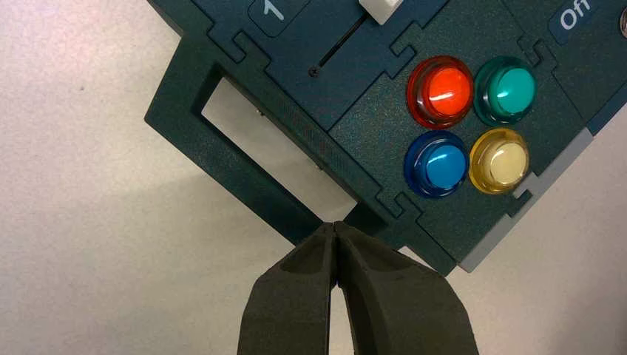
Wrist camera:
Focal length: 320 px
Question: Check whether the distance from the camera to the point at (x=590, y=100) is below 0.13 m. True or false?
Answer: false

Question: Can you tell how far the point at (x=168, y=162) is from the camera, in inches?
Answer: approx. 8.4 in

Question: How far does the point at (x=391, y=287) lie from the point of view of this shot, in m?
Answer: approx. 0.078 m

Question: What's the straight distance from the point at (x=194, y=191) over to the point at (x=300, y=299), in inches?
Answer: approx. 6.6 in

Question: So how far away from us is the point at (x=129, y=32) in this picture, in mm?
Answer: approx. 195 mm

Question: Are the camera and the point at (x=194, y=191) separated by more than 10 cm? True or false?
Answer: true

